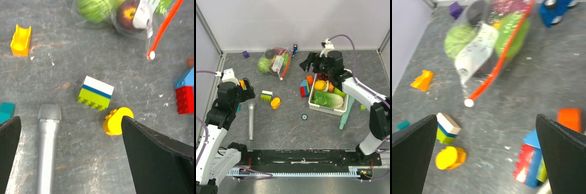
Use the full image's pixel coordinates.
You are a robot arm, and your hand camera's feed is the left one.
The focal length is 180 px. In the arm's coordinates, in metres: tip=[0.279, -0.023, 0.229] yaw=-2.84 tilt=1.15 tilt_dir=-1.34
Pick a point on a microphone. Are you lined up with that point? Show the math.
Microphone: pixel (46, 149)
Going straight down, the gripper lands at: (56, 132)
Error right in the picture ≈ -0.018 m
Error up in the picture ≈ -0.030 m
Picture right, in the arm's axes = (cos(yaw), sin(yaw)) = (cos(-2.84), sin(-2.84)) = (-0.955, -0.297)
Picture up, in the arm's axes = (-sin(yaw), cos(yaw)) = (0.297, -0.955)
Move = error right · picture right + error up · picture up = -0.018 · (-0.955, -0.297) + (-0.030) · (0.297, -0.955) = (0.008, 0.034) m
Target = tip + move = (0.279, -0.023) + (0.008, 0.034) = (0.287, 0.011) m
Distance to move = √(0.008² + 0.034²) = 0.035 m
Lined up (within 0.02 m)? 0.035 ≥ 0.02, so no
